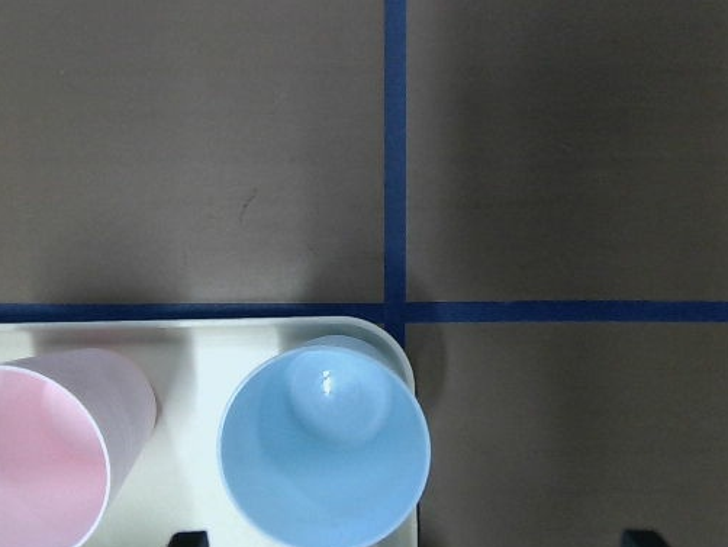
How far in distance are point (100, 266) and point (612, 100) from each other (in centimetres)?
25.0

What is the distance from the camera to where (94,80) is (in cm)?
31.3

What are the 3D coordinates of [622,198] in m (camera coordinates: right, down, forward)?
(0.120, -0.035, 0.313)

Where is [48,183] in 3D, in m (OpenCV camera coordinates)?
(-0.147, -0.042, 0.317)

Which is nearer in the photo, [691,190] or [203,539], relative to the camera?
[203,539]

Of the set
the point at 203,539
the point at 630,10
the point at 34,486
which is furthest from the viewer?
the point at 630,10

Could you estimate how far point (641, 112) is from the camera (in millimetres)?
310

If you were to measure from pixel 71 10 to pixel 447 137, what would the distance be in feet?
0.59

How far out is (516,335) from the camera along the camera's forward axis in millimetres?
319

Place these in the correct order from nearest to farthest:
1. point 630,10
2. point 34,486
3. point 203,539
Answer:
point 203,539, point 34,486, point 630,10

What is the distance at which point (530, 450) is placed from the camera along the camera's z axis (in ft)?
1.06

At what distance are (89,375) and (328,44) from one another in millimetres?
177

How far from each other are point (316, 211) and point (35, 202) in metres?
0.13

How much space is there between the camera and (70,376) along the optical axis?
0.825 feet

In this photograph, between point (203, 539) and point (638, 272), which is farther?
point (638, 272)

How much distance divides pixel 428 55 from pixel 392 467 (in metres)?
0.18

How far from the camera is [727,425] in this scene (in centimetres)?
32.0

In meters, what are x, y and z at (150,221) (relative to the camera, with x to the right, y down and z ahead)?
(-0.100, -0.024, 0.318)

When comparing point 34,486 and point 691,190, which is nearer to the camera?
point 34,486

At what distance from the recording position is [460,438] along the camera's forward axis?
324 millimetres

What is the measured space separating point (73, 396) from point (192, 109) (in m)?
0.14

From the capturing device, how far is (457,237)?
0.32m

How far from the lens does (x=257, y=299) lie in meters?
0.32
